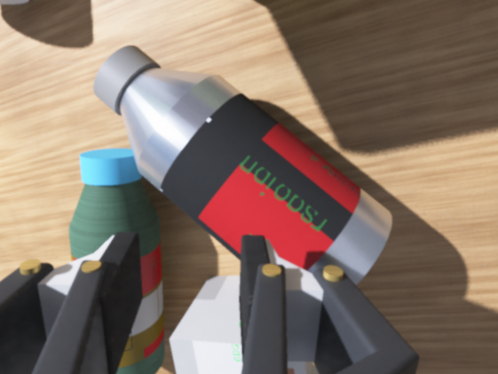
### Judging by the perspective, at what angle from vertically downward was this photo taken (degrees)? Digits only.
20

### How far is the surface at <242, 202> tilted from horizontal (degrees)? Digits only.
6

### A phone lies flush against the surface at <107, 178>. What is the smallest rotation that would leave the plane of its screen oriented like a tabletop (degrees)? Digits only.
27

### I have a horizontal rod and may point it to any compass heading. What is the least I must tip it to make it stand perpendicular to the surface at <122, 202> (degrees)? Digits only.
36

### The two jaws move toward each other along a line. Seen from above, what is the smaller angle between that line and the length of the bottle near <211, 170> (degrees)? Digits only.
36

